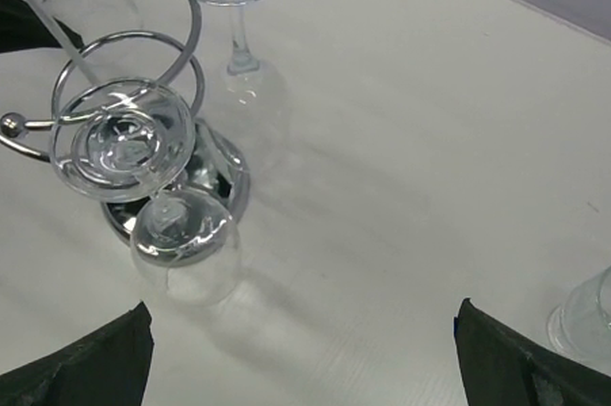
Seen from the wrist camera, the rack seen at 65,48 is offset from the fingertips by 0.173 m to the left.
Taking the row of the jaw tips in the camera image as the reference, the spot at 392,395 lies below it.
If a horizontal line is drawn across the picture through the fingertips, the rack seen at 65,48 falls above it.
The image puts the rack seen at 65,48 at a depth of 0.368 m.
